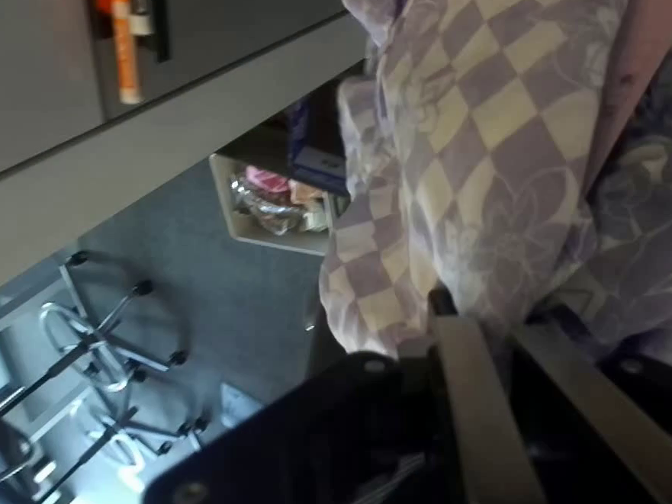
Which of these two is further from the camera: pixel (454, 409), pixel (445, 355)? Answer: pixel (445, 355)
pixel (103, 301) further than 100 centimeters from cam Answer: Yes.
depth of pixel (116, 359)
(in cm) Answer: Its depth is about 288.4 centimeters.
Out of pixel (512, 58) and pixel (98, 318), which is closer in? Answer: Pixel (512, 58) is in front.
